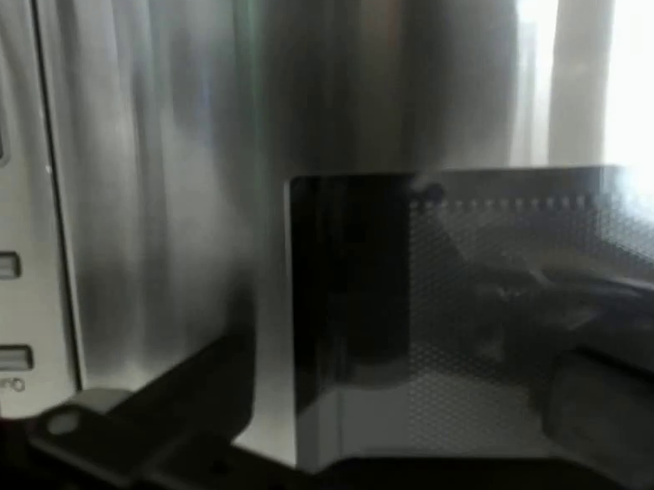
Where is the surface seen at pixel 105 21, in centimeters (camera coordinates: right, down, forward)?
(-4.4, -4.4, 11.7)

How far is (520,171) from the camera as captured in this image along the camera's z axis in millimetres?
131

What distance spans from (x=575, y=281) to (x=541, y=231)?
14 millimetres

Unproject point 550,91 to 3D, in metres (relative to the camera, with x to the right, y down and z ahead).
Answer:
(0.044, -0.031, 0.127)

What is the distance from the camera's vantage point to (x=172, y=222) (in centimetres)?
12.8

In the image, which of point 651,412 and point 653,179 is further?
point 653,179

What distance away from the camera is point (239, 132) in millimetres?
125

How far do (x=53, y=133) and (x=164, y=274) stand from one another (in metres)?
0.038

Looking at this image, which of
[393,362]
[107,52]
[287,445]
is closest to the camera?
[287,445]

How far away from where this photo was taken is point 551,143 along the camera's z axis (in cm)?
13.0

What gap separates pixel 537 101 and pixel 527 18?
16 millimetres

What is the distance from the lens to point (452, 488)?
9.3 centimetres

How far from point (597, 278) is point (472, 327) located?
0.028 meters

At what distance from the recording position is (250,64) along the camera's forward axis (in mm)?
122

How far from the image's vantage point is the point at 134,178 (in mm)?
125

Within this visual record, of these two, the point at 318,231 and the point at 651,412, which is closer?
the point at 651,412

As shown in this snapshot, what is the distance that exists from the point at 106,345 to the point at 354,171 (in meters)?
0.067

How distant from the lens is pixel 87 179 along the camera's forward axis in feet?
0.408

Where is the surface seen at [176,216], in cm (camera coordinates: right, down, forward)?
(-3.2, -0.6, 12.8)

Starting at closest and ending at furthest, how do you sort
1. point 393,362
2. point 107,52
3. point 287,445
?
point 287,445
point 107,52
point 393,362

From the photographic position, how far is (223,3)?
0.118m

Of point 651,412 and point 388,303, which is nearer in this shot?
point 651,412

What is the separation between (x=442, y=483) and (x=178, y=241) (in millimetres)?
70
